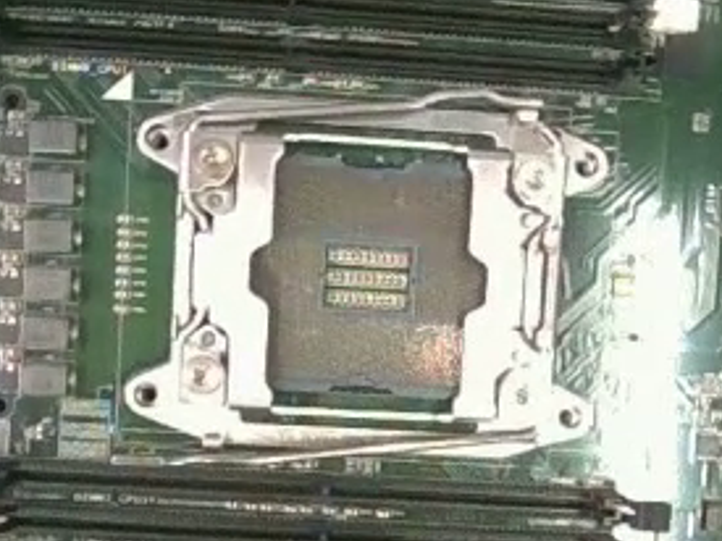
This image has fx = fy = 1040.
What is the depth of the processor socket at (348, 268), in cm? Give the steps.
Physical span: about 8.3 cm
Edge pixels: (175, 263), (559, 276)
Apparent span = sqrt((559 - 175)^2 + (276 - 263)^2) = 384 px
Depth = focal length * physical span / apparent span = 1040 * 8.3 / 384 = 22.5 cm
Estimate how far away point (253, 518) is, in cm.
23.0
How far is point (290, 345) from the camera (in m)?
0.23
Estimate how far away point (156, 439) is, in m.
0.23
